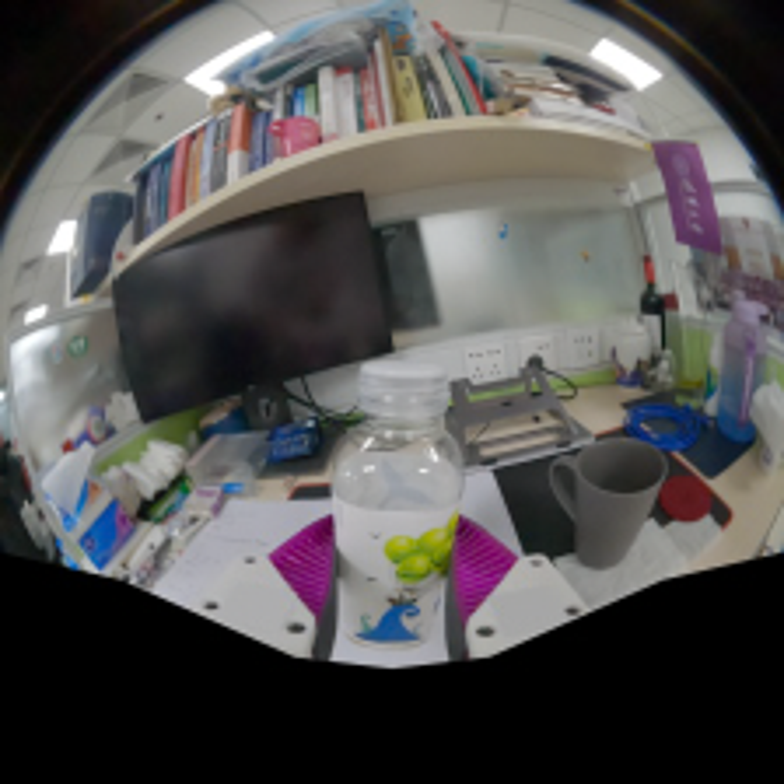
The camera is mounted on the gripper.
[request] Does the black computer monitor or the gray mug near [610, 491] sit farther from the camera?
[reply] The black computer monitor
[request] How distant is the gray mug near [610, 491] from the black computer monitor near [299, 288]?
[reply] Roughly 0.54 metres
